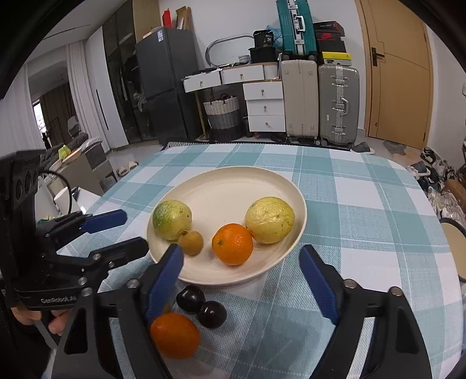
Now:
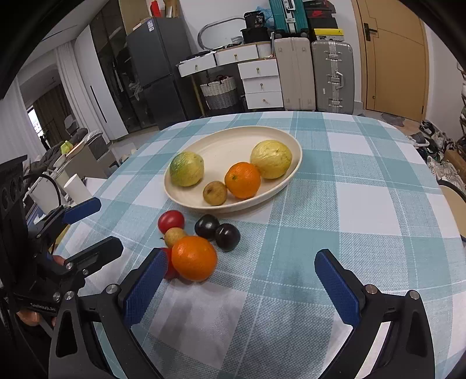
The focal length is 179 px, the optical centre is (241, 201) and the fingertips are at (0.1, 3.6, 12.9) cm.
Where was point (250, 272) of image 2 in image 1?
[235, 353]
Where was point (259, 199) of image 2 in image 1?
[250, 272]
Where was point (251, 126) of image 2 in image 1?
[249, 167]
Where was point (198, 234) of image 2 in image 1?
[180, 306]
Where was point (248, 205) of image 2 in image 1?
[237, 281]
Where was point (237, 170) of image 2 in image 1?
[225, 234]
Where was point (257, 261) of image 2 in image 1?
[243, 343]
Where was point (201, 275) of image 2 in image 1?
[182, 353]
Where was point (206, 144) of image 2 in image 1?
[198, 184]
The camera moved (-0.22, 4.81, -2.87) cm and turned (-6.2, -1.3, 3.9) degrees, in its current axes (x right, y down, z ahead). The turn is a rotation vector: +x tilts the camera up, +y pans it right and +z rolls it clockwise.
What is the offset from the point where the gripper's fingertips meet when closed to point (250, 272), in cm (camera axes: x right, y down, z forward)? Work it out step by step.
Match in image 1: (235, 353)
Lens distortion: too large to triangulate
Depth ≈ 14.5 cm
Right of the camera ≈ 0.8 cm
Down from the camera ≈ 6.0 cm
Offset = (right, down, depth) - fingertips = (0.8, 6.0, 14.5) - (0.1, 3.6, 12.9) = (0.7, 2.4, 1.6) cm
Between the fingers? no
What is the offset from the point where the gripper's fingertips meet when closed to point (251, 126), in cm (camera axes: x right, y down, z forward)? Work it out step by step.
Match in image 1: (249, 167)
Lens distortion: too large to triangulate
Depth ≈ 29.0 cm
Right of the camera ≈ 1.7 cm
Down from the camera ≈ -12.9 cm
Offset = (right, down, depth) - fingertips = (1.7, -12.9, 29.0) - (0.1, 3.6, 12.9) = (1.6, -16.5, 16.1) cm
Between the fingers? no
